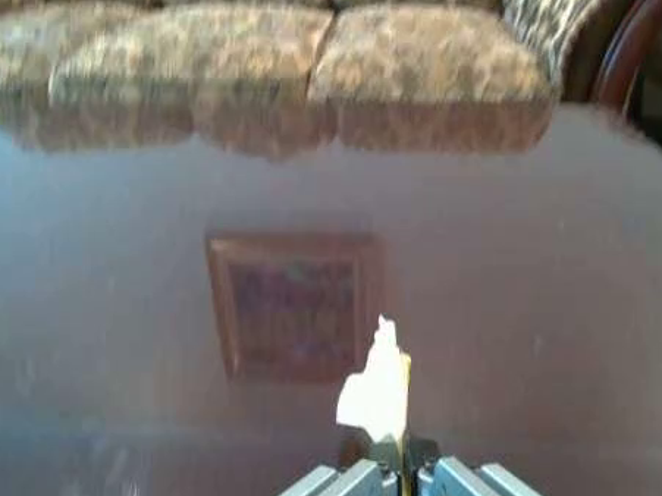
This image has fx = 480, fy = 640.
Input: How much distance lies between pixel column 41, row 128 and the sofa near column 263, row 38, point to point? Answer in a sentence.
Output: The distance separating pixel column 41, row 128 and the sofa near column 263, row 38 is roughly 56.7 cm.
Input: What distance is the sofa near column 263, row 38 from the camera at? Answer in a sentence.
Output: The distance between the lens and the sofa near column 263, row 38 is 114.0 cm.
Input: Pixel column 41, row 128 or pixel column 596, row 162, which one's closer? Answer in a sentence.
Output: Weighing pixel column 596, row 162 against pixel column 41, row 128 for camera distance, the nearer is pixel column 596, row 162.
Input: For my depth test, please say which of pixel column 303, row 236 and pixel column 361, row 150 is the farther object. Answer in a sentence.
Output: Between pixel column 303, row 236 and pixel column 361, row 150, the object deeper in the scene is pixel column 361, row 150.
